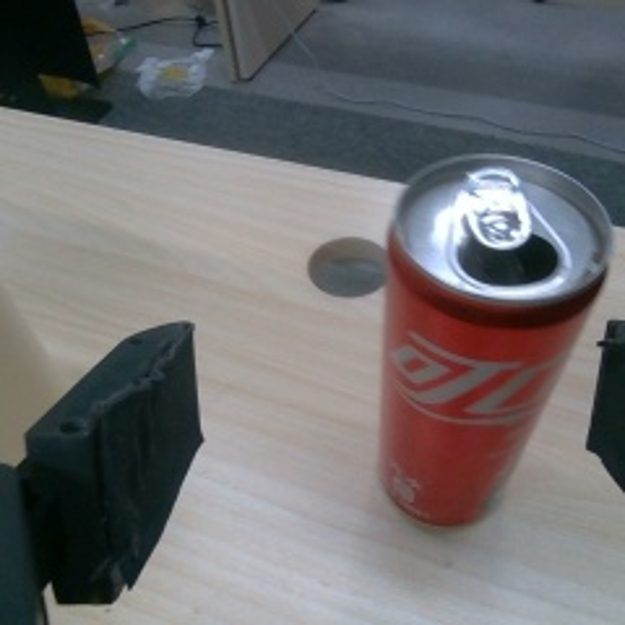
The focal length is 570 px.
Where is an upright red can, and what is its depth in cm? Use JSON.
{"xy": [483, 352], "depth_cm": 13.9}
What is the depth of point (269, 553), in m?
0.23
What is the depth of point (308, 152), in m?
1.45
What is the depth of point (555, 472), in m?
0.25
